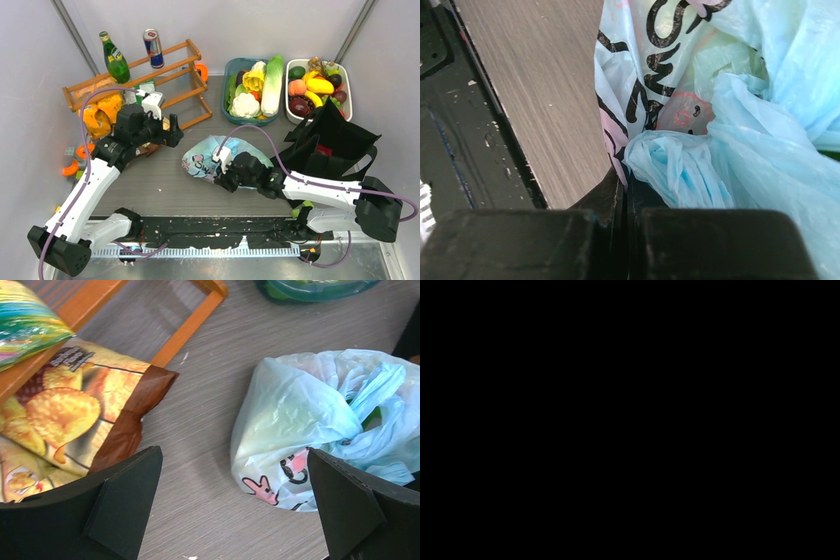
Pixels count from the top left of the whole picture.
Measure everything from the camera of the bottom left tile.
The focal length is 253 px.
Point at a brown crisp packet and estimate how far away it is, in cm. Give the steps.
Location: (78, 413)
Endpoints: (48, 460), (109, 350)
Apparent size = √((109 - 48)² + (460 - 350)²) = 126 px
True size ≈ 14.2 cm
Distance = focal length × true size / apparent size = 253 × 14.2 / 126 = 28.5 cm
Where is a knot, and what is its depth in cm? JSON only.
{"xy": [354, 433], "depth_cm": 28.0}
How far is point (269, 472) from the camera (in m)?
0.271
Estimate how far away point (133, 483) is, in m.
0.109
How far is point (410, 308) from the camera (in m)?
0.502
